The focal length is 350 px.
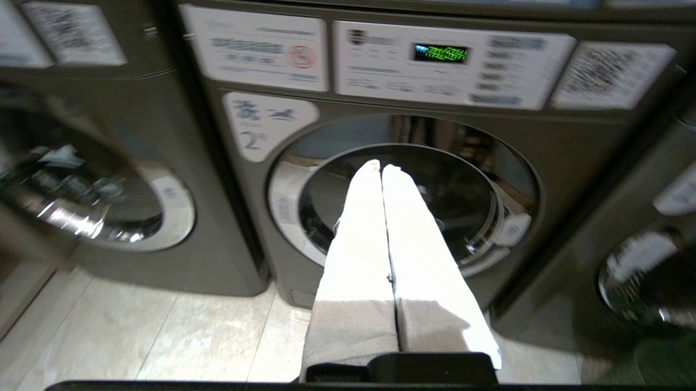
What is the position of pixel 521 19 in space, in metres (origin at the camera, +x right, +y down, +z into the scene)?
(0.192, -0.198, 0.397)

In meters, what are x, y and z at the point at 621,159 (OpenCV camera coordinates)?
(0.448, -0.061, 0.585)

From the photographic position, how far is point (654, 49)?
0.415 metres

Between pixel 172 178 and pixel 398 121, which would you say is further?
pixel 172 178

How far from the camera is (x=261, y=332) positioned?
110.0 cm

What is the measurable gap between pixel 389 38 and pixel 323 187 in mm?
336

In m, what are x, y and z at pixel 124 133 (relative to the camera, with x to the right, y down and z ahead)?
(-0.413, -0.117, 0.650)

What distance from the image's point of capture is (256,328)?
3.628 ft

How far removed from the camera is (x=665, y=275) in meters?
0.707

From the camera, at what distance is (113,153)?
2.302 ft

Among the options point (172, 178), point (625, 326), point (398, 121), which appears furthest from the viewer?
point (625, 326)

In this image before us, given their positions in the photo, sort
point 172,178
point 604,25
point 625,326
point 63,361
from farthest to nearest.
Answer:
1. point 63,361
2. point 625,326
3. point 172,178
4. point 604,25

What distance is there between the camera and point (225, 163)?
0.750 metres

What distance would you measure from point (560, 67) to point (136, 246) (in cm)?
101.0

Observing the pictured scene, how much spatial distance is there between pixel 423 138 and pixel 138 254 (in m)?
0.886

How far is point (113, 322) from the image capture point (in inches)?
44.22

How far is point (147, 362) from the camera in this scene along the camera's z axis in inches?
41.68

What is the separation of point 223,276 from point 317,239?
415 millimetres

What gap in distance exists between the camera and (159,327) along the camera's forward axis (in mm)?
1112

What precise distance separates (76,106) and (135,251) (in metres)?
0.505

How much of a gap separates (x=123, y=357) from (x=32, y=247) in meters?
0.454

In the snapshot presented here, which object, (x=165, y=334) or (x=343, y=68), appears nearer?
(x=343, y=68)
